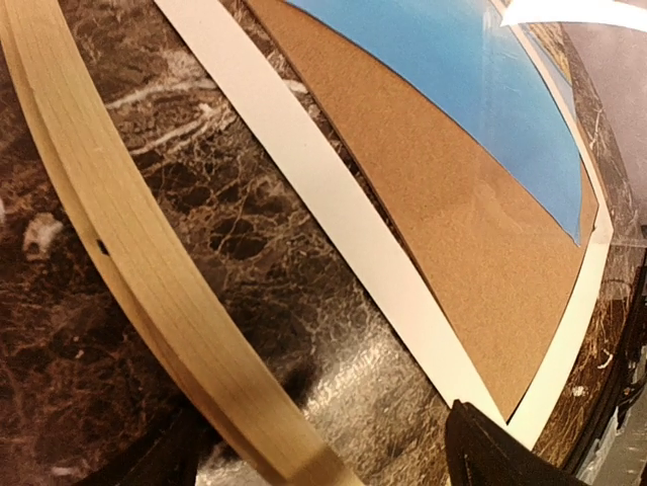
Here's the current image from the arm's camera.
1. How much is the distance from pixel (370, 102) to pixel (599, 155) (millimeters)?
Best guess: 348 millimeters.
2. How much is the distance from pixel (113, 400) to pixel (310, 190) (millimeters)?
Best guess: 104 millimeters.
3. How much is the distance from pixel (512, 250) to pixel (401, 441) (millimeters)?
Best guess: 126 millimeters.
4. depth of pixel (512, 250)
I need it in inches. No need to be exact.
It's 7 inches away.
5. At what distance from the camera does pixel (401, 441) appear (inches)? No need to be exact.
It's 5 inches away.
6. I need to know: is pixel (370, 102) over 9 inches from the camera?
no
